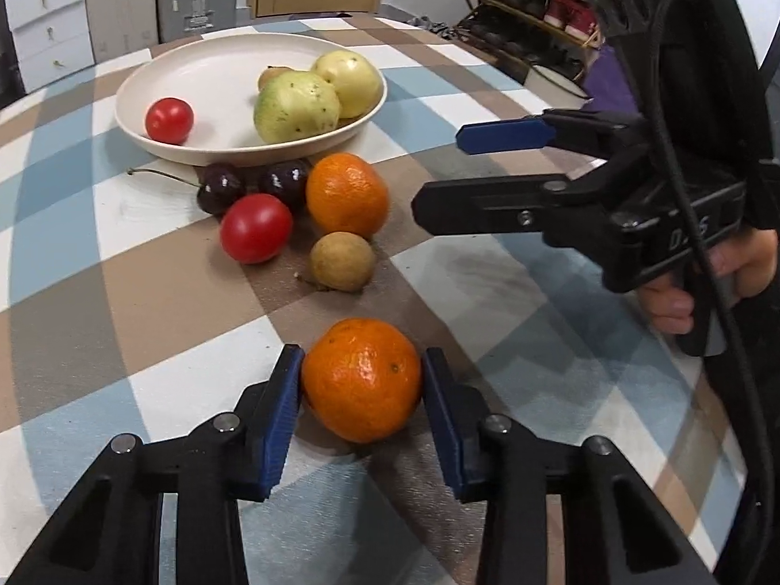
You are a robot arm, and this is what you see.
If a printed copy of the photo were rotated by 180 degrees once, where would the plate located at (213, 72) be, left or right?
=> right
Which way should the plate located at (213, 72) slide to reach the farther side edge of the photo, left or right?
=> right
